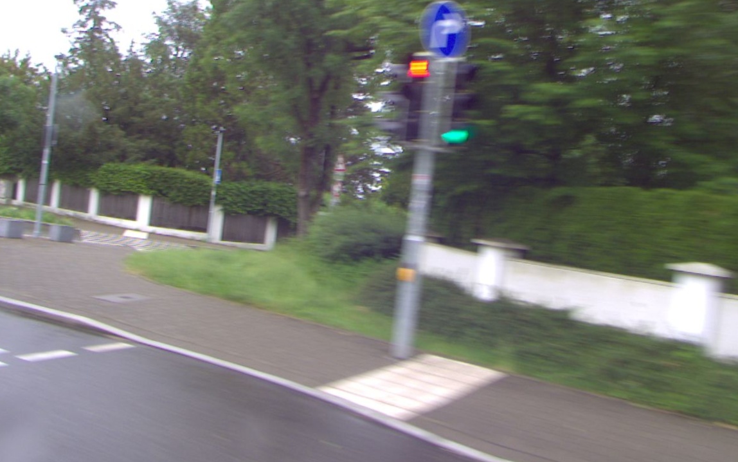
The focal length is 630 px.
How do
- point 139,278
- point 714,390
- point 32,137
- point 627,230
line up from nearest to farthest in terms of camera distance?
point 714,390
point 627,230
point 139,278
point 32,137

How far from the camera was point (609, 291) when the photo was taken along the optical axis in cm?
767

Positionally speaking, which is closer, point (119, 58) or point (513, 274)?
point (513, 274)

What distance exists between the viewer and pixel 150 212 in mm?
28768

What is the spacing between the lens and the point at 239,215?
98.4ft

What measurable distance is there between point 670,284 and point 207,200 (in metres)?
24.3

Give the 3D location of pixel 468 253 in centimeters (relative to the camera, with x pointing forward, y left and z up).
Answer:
(953, -150, -32)

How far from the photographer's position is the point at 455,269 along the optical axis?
32.4 feet

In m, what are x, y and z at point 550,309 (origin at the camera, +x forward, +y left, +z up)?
(8.16, -2.35, -0.97)

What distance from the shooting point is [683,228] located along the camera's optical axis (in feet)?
24.2

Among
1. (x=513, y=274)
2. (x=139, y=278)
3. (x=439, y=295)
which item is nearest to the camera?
(x=513, y=274)

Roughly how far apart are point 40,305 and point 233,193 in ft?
72.1

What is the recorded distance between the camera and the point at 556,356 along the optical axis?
24.0ft

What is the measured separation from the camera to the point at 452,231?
35.6 feet

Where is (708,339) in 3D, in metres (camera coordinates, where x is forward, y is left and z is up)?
(6.78, -3.65, -1.12)

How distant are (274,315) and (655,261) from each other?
4917 millimetres

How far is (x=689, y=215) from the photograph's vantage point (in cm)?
743

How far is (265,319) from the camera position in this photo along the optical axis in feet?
27.3

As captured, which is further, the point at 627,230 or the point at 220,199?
the point at 220,199

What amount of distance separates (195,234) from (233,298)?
2063 cm

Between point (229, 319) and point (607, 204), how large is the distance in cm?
505

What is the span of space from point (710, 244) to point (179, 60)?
37200 mm
